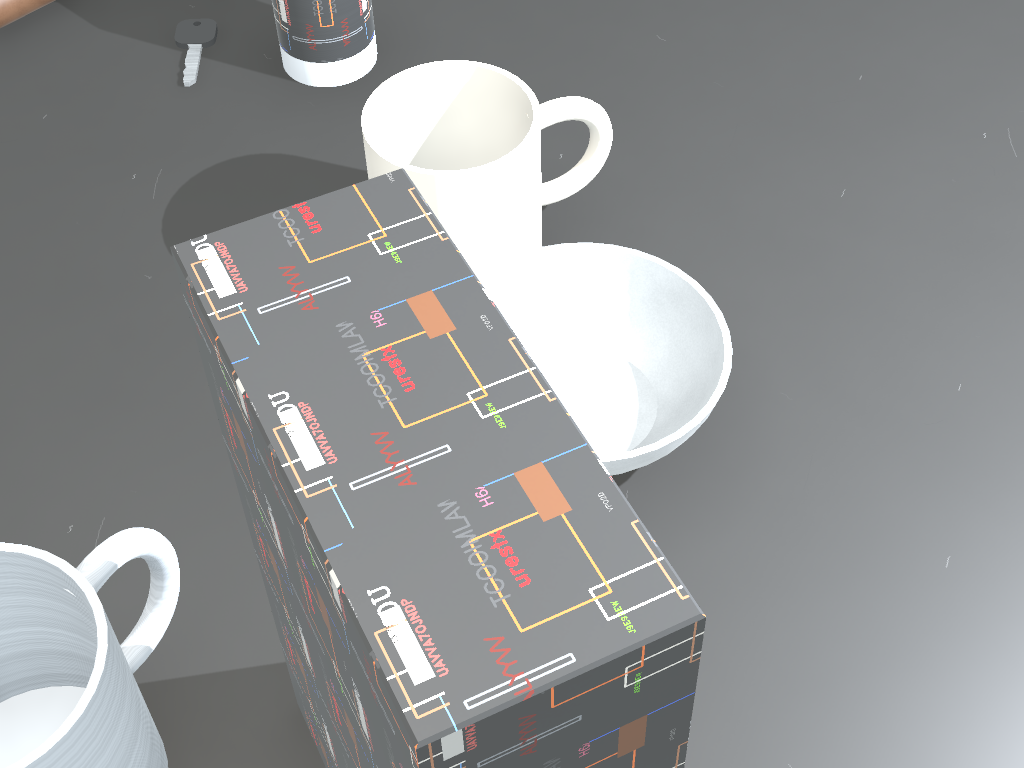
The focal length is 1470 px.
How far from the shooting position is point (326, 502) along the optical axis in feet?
0.967

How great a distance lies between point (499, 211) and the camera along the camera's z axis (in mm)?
600

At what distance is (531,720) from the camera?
0.897 feet

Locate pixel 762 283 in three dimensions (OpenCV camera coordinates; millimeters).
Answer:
(110, -44, 643)

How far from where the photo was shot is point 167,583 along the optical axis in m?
0.499

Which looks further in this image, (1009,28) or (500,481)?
(1009,28)

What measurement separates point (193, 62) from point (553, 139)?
0.632 ft

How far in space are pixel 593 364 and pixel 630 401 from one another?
0.025m

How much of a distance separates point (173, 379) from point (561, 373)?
16.2 centimetres

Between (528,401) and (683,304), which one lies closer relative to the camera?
(528,401)

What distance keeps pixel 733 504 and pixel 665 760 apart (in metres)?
0.257

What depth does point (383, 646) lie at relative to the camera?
10.75 inches

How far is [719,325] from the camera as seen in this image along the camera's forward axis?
573 millimetres

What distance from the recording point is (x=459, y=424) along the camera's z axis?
307 millimetres

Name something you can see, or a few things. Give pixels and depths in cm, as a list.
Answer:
- mug (65, 656): 50.1 cm

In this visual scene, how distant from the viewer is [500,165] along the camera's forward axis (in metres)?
0.582

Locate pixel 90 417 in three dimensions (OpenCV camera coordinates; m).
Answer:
(-0.173, 0.014, 0.602)

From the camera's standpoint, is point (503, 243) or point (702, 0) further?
point (702, 0)
